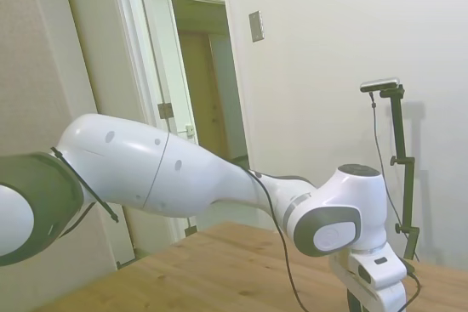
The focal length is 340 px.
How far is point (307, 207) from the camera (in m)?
0.51
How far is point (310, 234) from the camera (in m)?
0.50
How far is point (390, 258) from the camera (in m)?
0.55
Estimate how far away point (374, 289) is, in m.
0.53
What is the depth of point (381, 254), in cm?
55.6
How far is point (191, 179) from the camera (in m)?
0.41
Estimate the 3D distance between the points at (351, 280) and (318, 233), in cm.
18.0
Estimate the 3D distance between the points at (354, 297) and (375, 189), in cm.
24.8
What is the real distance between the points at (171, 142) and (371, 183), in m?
0.30
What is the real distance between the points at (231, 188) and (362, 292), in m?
0.29
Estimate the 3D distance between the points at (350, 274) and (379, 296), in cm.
9.9
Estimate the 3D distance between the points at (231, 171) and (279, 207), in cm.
10.1
